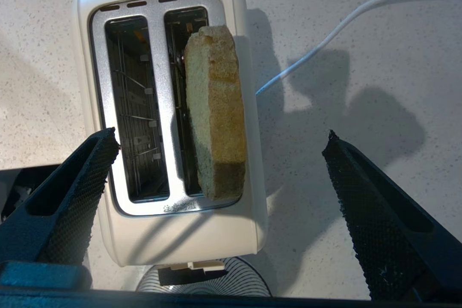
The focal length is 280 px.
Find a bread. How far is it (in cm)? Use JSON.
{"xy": [214, 115], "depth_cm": 12.7}
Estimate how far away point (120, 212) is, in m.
0.20
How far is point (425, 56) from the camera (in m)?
0.34
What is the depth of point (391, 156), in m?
0.36
